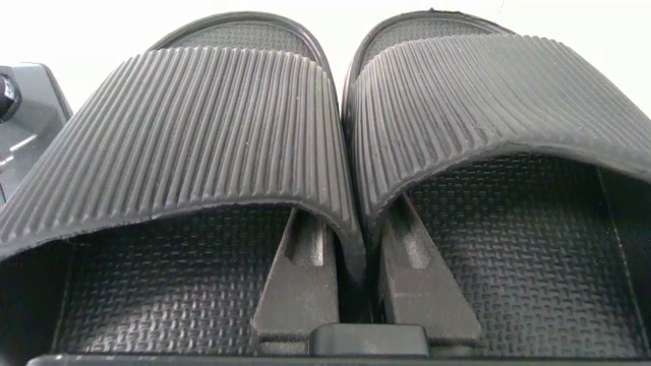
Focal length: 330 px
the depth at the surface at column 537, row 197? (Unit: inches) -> Depth: 5.0 inches.
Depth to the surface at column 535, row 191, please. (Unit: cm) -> Close to 12.7 centimetres.
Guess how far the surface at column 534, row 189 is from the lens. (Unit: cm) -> Around 12.8 centimetres.
